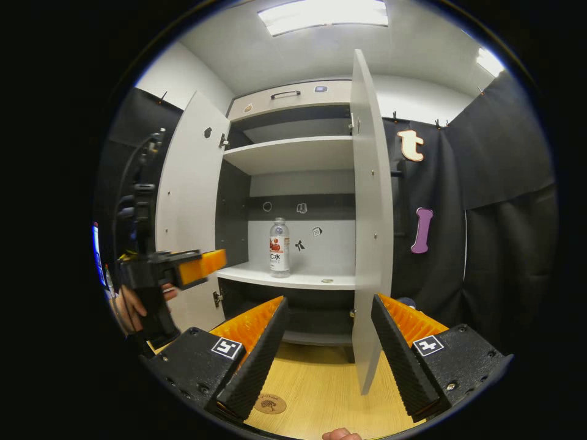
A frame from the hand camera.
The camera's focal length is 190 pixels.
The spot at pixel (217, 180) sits 59.0 centimeters from the camera.
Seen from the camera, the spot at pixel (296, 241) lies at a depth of 78.1 centimeters.
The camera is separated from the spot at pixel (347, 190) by 73.9 centimeters.
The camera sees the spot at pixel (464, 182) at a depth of 80.0 centimeters.
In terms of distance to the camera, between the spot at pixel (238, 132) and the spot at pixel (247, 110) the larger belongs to the spot at pixel (238, 132).
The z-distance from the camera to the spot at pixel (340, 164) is 67.2 centimeters.
